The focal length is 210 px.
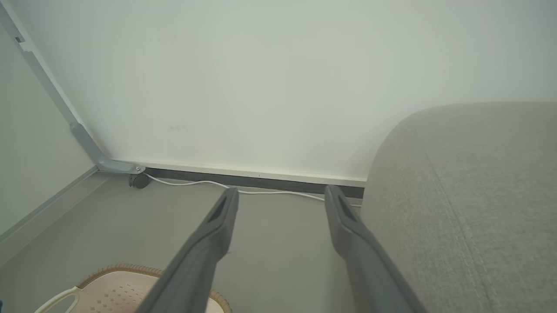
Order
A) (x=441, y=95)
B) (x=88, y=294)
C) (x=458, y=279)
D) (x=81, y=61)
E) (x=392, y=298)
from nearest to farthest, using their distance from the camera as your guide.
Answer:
(x=392, y=298)
(x=458, y=279)
(x=88, y=294)
(x=441, y=95)
(x=81, y=61)

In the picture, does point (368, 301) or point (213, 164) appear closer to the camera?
point (368, 301)

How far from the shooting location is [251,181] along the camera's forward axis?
0.740 meters

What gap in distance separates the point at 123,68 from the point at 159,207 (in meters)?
0.431

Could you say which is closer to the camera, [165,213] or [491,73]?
[491,73]

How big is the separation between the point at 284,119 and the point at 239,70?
16.3 centimetres

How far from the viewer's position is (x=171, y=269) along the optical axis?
2.52 inches

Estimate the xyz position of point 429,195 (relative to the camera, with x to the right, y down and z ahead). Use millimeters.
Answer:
(145, 22, 201)

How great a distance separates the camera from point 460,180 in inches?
7.40

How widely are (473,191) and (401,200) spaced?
0.069 metres

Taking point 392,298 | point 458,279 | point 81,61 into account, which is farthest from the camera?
point 81,61

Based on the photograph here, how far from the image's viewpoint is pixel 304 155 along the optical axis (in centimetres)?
62.8

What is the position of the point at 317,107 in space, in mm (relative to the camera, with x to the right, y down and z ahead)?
(98, -160, 525)

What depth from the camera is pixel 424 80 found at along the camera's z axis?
429 mm

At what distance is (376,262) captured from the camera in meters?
0.068

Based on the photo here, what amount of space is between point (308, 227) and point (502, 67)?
53.3 centimetres

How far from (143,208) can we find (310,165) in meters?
0.575

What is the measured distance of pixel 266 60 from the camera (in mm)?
485

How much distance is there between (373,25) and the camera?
0.394m

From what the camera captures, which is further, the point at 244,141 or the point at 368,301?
the point at 244,141

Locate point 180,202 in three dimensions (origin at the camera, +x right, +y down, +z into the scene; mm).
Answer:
(-329, 105, 727)

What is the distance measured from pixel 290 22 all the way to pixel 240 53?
0.430 ft

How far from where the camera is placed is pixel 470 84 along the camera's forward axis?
16.15 inches
